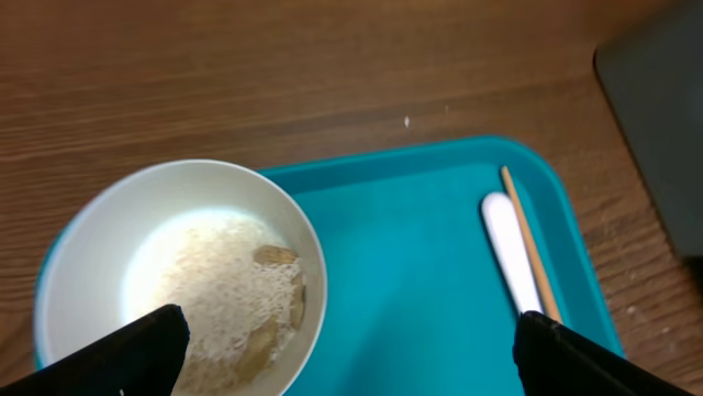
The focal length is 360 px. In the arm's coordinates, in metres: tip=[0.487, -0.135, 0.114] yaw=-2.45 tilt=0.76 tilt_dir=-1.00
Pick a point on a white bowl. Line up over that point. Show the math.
White bowl: at (177, 187)
Going straight down, the gripper lands at: (326, 315)
Error right in the image ≈ -0.079 m
Error up in the image ≈ 0.060 m
Image right, in the arm's axes = (cos(yaw), sin(yaw)) = (cos(-2.45), sin(-2.45)) = (-0.770, -0.638)
Image up, in the arm's axes = (-sin(yaw), cos(yaw)) = (0.638, -0.770)
Move = error right × image right + error up × image up = -0.079 × (-0.770, -0.638) + 0.060 × (0.638, -0.770) = (0.099, 0.004) m
Goal = tip + move = (0.487, -0.135) + (0.099, 0.004) = (0.586, -0.131) m
Distance to move = √(0.099² + 0.004²) = 0.099 m
Lined up to begin with (within 0.02 m)? 0.099 ≥ 0.02, so no
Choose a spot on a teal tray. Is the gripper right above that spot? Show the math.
Teal tray: at (415, 340)
Going straight down, the gripper lands at: (326, 315)
Error right in the image ≈ 0.052 m
Error up in the image ≈ -0.014 m
Image right, in the arm's axes = (cos(yaw), sin(yaw)) = (cos(-2.45), sin(-2.45)) = (-0.770, -0.638)
Image up, in the arm's axes = (-sin(yaw), cos(yaw)) = (0.638, -0.770)
Move = error right × image right + error up × image up = 0.052 × (-0.770, -0.638) + (-0.014) × (0.638, -0.770) = (-0.049, -0.022) m
Goal = tip + move = (0.487, -0.135) + (-0.049, -0.022) = (0.438, -0.157) m
Distance to move = √((-0.049)² + (-0.022)²) = 0.054 m
Lined up (within 0.02 m)? 0.054 ≥ 0.02, so no
